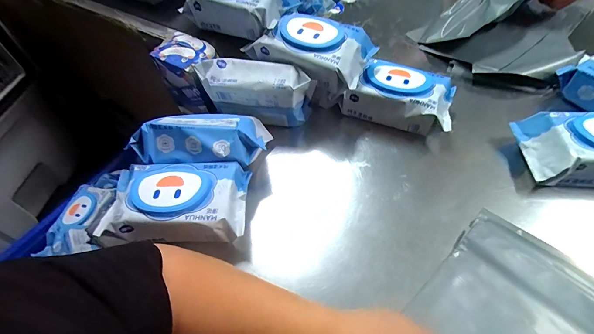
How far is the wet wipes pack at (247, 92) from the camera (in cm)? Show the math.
Opposite edges: (194, 69), (316, 84)
Physical size ≈ 21.6 cm
Size in the image = √((316 - 194)² + (84 - 69)²) = 123 px
Focal length ≈ 320 px
Depth = focal length · physical size / size in the image = 320 · 21.6 / 123 = 56.2 cm
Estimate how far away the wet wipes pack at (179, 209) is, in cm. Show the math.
Opposite edges: (88, 230), (244, 224)
Physical size ≈ 21.8 cm
Size in the image = √((244 - 88)² + (230 - 224)²) = 156 px
Depth = focal length · physical size / size in the image = 320 · 21.8 / 156 = 44.7 cm
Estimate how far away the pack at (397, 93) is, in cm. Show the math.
Opposite edges: (343, 94), (451, 122)
Physical size ≈ 19.8 cm
Size in the image = √((451 - 343)² + (122 - 94)²) = 112 px
Depth = focal length · physical size / size in the image = 320 · 19.8 / 112 = 56.6 cm
